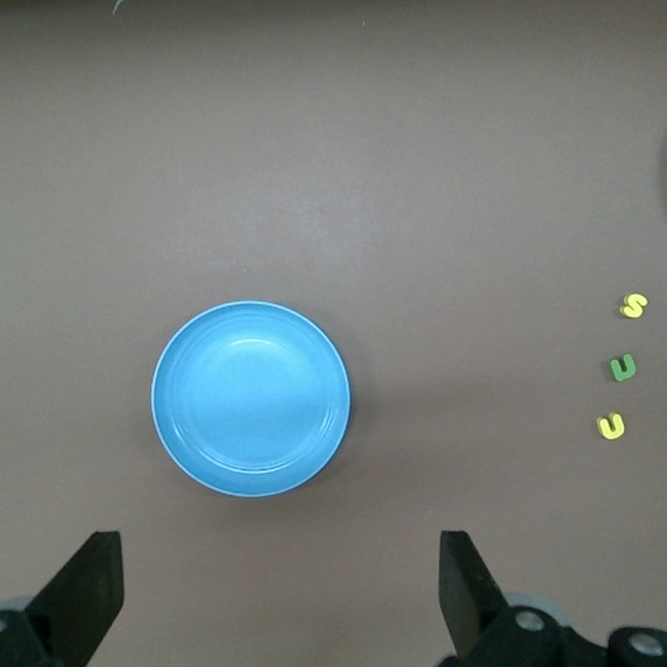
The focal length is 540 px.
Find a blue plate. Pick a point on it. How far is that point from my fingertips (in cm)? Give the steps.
Where the fingertips would meet: pixel (283, 543), depth ≈ 16.4 cm
Blue plate: pixel (249, 381), depth ≈ 55.2 cm
Forward = object depth - fingertip depth = 55.2 - 16.4 = 38.8 cm
Right of the fingertips ≈ -5.9 cm
Down from the fingertips ≈ -1.9 cm
Straight-line distance = √(forward² + right² + down²) = √(38.8² + (-5.9)² + (-1.9)²) = 39.3 cm
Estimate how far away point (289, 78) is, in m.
0.53
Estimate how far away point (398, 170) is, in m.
0.54
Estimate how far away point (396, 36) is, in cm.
53.2
